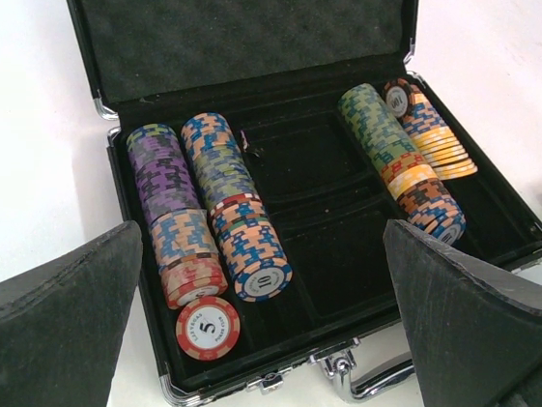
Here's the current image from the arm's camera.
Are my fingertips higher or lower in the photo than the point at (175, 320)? In the photo, the fingertips appear higher than the point at (175, 320).
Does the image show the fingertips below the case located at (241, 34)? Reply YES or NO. YES.
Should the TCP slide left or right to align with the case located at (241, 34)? Relative to the gripper, the case located at (241, 34) is on the left.
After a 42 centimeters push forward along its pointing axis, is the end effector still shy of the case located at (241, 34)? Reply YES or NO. NO
